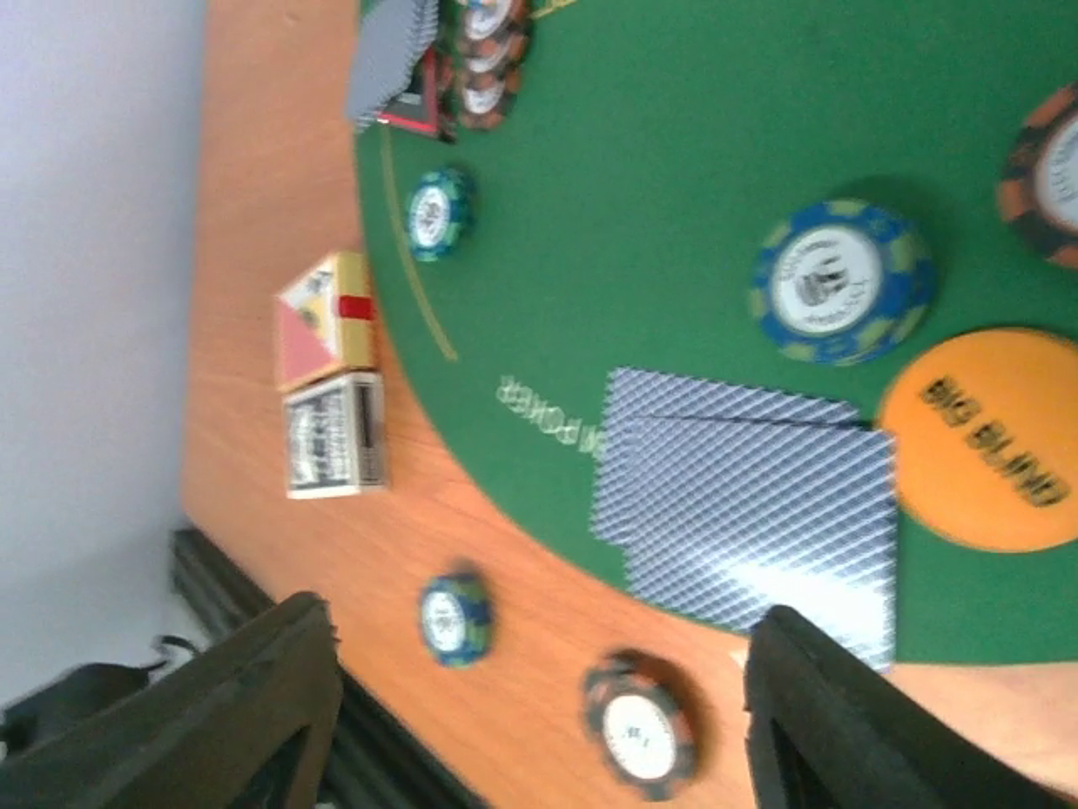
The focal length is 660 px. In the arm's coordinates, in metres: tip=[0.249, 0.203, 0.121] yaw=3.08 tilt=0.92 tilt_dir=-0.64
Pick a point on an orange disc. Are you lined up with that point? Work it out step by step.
Orange disc: pixel (979, 413)
Where the gripper would land if lowered vertically: (870, 537)
Error right in the image ≈ 0.024 m
Error up in the image ≈ 0.032 m
Image right, in the arm's axes = (cos(yaw), sin(yaw)) = (cos(3.08), sin(3.08)) = (-0.998, 0.062)
Image up, in the arm's axes = (-sin(yaw), cos(yaw)) = (-0.062, -0.998)
Move = error right × image right + error up × image up = 0.024 × (-0.998, 0.062) + 0.032 × (-0.062, -0.998) = (-0.026, -0.030) m
Goal = tip + move = (0.249, 0.203) + (-0.026, -0.030) = (0.223, 0.173) m
Distance to move = √((-0.026)² + (-0.030)²) = 0.040 m
Lined up (within 0.02 m)? 0.040 ≥ 0.02, so no
